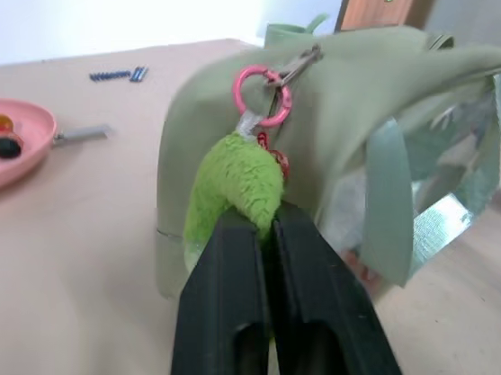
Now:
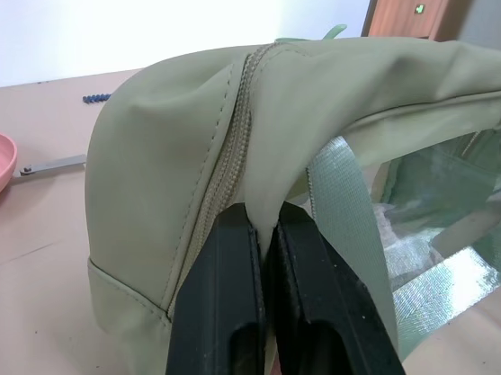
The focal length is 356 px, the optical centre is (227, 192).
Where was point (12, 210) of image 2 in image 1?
[54, 169]
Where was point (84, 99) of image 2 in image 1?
[91, 76]
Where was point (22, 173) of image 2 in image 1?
[56, 138]
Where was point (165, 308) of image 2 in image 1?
hidden
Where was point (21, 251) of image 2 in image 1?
[72, 200]
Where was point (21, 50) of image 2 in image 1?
[26, 29]
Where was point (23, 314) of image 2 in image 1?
[89, 244]
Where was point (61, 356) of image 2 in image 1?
[127, 272]
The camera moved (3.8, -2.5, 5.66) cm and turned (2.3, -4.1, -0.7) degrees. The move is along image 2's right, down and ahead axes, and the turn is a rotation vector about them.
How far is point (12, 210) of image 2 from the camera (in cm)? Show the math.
In image 1: (54, 169)
Lens distortion: small
Corrected for the turn = (54, 169) rotated by (-2.3, 4.1, 0.7) degrees = (85, 182)
Disparity in x = 85 − 12 = 73 px
Pixels from centre = 85 − 227 = -142 px
Depth = (focal length × move right − pixels from centre × move ahead) ÷ disparity = (356 × 3.8 − (-142) × 5.66) ÷ 73 = (1352.8 − (-803.72)) ÷ 73 = 2156.52 ÷ 73 = 29.5 cm
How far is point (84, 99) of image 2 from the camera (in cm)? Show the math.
In image 1: (91, 76)
Lens distortion: small
Corrected for the turn = (91, 76) rotated by (-2.3, 4.1, 0.7) degrees = (122, 93)
Disparity in x = 122 − 84 = 38 px
Pixels from centre = 122 − 227 = -105 px
Depth = (focal length × move right − pixels from centre × move ahead) ÷ disparity = (356 × 3.8 − (-105) × 5.66) ÷ 38 = (1352.8 − (-594.3)) ÷ 38 = 1947.1 ÷ 38 = 51.2 cm
